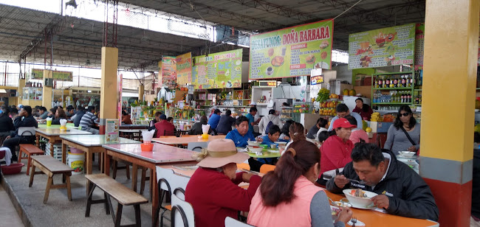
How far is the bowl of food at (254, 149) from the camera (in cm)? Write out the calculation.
Edge pixels: (247, 147), (263, 148)
Real size ≈ 25.4 cm
Size in the image = √((263 - 247)² + (148 - 147)²) = 16 px
Focal length ≈ 360 px
Depth = focal length · real size / size in the image = 360 · 25.4 / 16 = 571.5 cm
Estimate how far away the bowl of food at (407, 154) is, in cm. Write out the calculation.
Edge pixels: (398, 153), (415, 154)
Real size ≈ 22.8 cm
Size in the image = √((415 - 398)² + (154 - 153)²) = 17 px
Depth = focal length · real size / size in the image = 360 · 22.8 / 17 = 482.8 cm
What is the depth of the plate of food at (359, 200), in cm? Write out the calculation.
Edge pixels: (343, 190), (374, 196)
Real size ≈ 22.6 cm
Size in the image = √((374 - 343)² + (196 - 190)²) = 32 px
Depth = focal length · real size / size in the image = 360 · 22.6 / 32 = 254.3 cm
